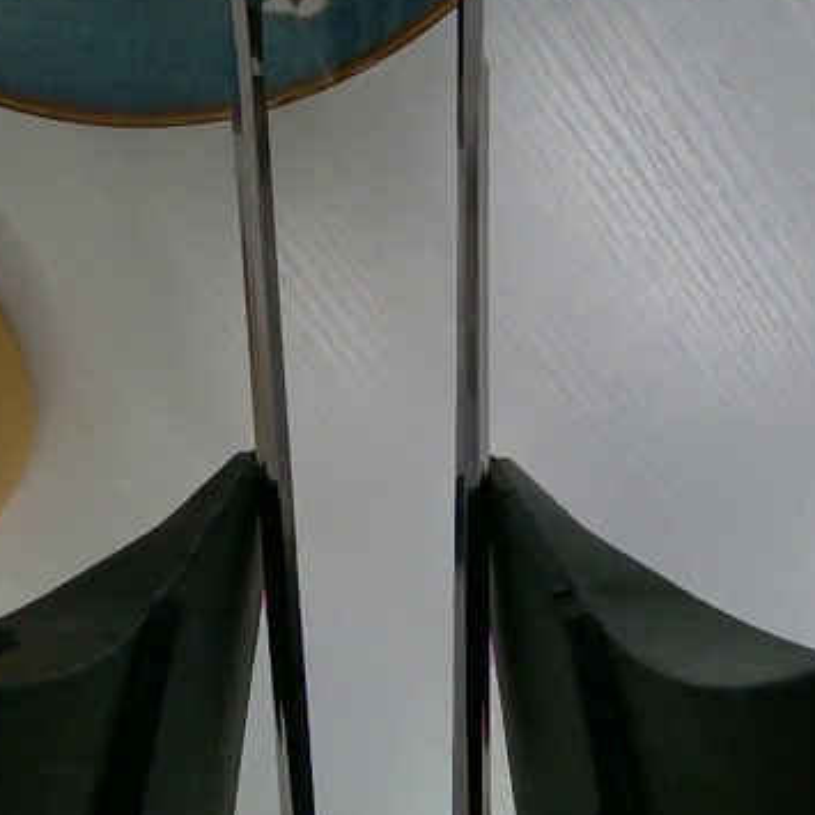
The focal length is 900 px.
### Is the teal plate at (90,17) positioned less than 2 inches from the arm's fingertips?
No.

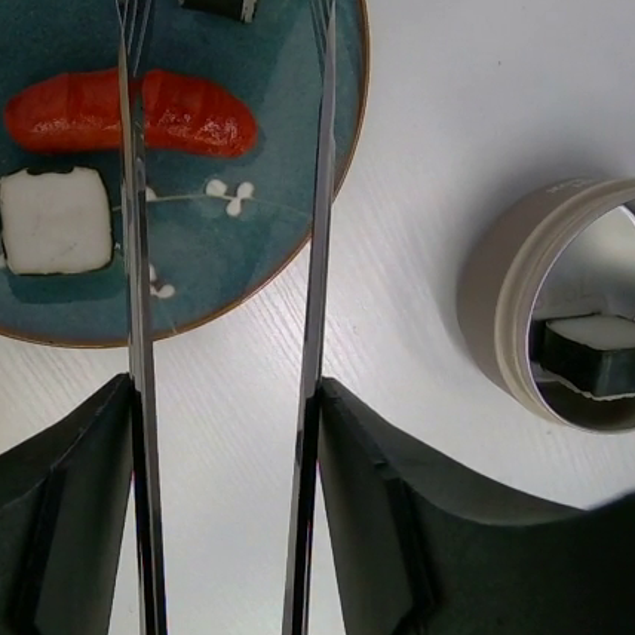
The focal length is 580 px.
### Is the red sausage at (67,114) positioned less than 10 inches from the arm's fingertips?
Yes.

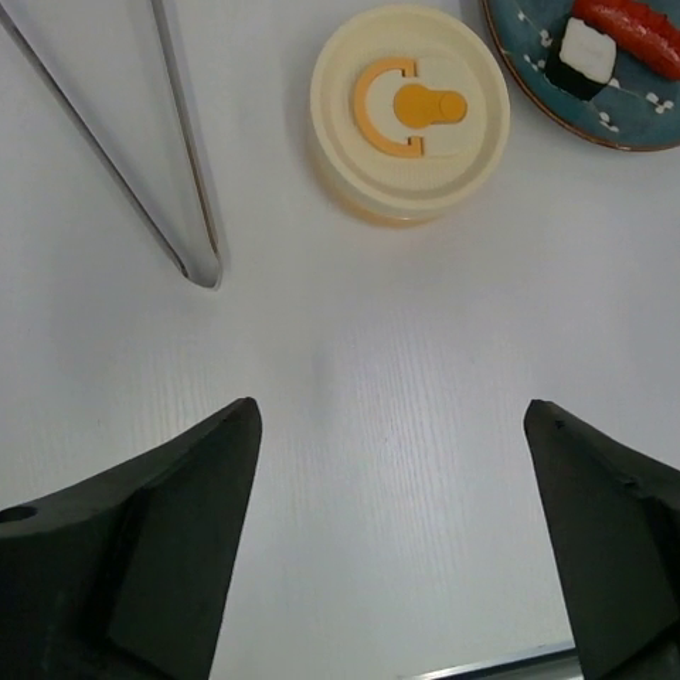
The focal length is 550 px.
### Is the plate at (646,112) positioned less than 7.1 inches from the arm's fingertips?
No.

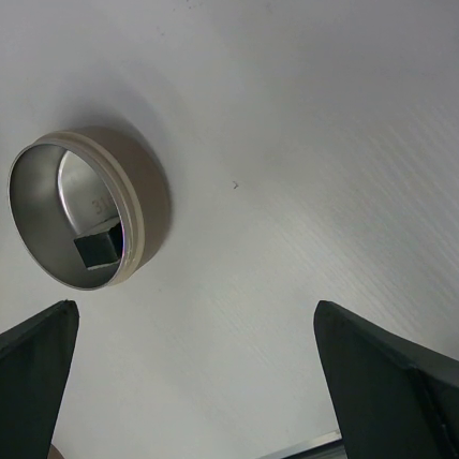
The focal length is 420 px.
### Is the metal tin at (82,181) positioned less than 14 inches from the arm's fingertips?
Yes.

